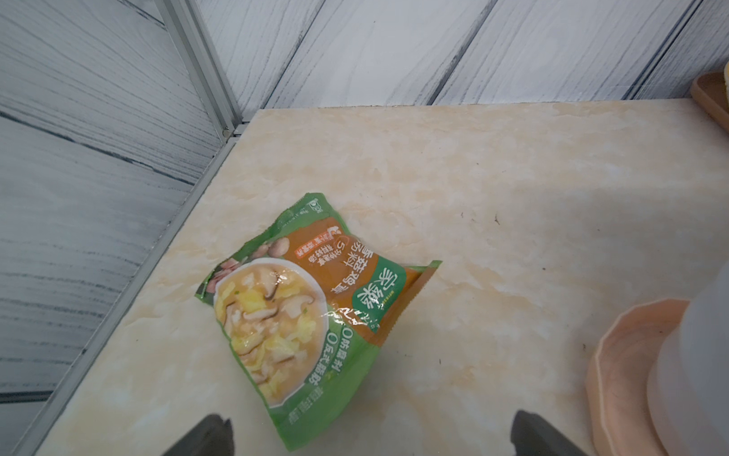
Q1. Estimate depth: the spot at pixel (417, 454). I need it in cm.
A1. 15.0 centimeters, roughly.

Q2. For this image, determine the depth of the spot at pixel (206, 286). I need it in cm.
A2. Around 22.4 centimeters.

Q3. Next, the distance between the spot at pixel (206, 286) and the spot at pixel (486, 309). I need it in cm.
A3. Approximately 20.2 centimeters.

Q4. Give the depth of the spot at pixel (304, 202) relative to the camera. I need it in cm.
A4. The camera is 26.2 centimeters from the spot at pixel (304, 202).

Q5. Please tell me the depth of the spot at pixel (689, 429) as seen from the camera. I need it in cm.
A5. 11.7 centimeters.

Q6. i need the depth for the spot at pixel (553, 184)
I need it in cm.
A6. About 27.5 centimeters from the camera.

